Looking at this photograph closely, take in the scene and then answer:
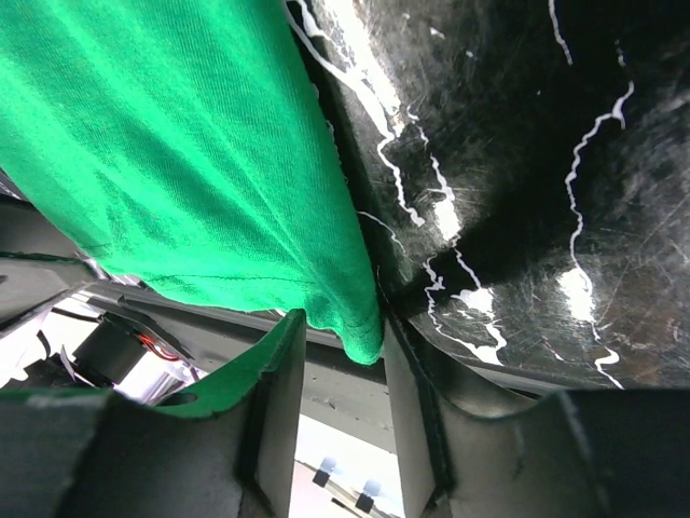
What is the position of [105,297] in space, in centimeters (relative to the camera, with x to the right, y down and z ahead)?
(-27.7, 3.8, 47.4)

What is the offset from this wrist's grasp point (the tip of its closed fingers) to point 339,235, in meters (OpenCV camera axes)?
(-0.001, -0.027, -0.038)

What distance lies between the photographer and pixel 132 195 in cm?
14.7

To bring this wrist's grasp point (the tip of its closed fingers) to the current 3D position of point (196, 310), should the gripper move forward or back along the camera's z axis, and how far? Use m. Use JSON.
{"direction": "forward", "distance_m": 0.181}

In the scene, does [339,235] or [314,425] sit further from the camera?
[314,425]

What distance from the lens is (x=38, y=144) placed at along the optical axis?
0.161m

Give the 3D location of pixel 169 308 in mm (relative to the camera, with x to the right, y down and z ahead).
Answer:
(-159, 39, 372)

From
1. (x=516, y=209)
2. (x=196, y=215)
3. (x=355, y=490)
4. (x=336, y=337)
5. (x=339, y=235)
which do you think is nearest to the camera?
(x=516, y=209)

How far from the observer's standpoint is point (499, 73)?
0.067 meters

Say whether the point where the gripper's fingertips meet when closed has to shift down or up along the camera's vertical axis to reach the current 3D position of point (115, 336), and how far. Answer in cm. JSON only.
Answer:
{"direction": "down", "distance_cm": 6.2}

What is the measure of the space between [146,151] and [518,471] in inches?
4.99

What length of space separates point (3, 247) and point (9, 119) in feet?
0.376

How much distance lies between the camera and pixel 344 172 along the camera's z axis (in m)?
0.105

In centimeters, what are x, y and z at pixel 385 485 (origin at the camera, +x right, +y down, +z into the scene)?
(4.1, 25.2, 47.9)

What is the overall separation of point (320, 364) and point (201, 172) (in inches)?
5.78

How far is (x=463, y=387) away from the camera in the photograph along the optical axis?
8.0 centimetres

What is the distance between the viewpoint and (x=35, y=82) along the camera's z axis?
4.94 inches

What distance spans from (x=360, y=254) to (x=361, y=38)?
0.187 ft

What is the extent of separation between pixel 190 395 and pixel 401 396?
5.1cm

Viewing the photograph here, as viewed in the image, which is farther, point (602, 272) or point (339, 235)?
point (339, 235)

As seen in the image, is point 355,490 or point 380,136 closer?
point 380,136

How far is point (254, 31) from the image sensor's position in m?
0.078

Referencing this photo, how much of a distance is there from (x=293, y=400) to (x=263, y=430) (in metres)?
0.039

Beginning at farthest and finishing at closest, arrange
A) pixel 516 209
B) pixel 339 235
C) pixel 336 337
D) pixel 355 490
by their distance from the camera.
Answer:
pixel 355 490 > pixel 336 337 > pixel 339 235 > pixel 516 209

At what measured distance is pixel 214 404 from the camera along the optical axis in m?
0.069

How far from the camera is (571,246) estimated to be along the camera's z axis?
86 millimetres

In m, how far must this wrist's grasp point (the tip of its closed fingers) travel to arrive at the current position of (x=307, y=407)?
0.228
